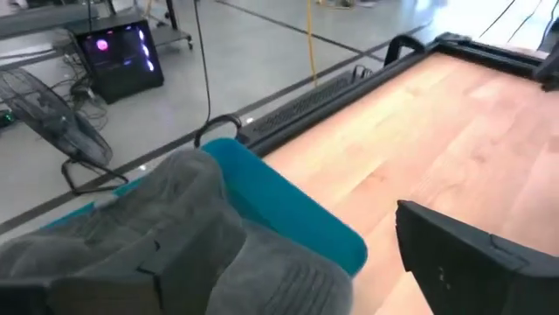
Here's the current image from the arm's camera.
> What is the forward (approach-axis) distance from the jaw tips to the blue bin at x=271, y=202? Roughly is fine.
13cm
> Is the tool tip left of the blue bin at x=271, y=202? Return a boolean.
false
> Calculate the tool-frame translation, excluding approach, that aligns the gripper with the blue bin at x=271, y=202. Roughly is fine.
2cm left, 7cm down
